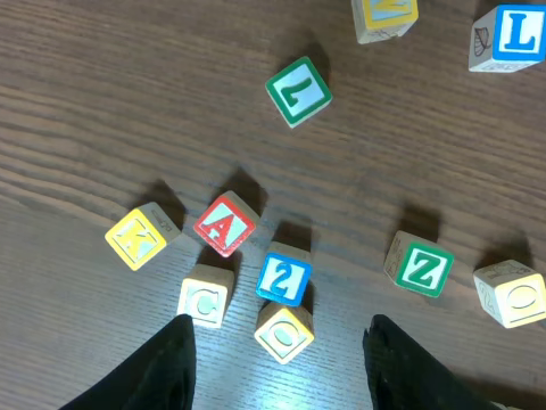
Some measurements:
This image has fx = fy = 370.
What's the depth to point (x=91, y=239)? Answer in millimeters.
Its depth is about 268 mm.
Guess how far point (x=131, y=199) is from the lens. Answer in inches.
It's about 10.3 in away.
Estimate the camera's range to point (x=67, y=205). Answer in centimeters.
Roughly 26.5 cm.
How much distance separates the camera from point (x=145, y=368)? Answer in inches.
It's roughly 2.7 in from the lens.
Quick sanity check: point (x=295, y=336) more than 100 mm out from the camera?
Yes.
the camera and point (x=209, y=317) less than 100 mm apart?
No.
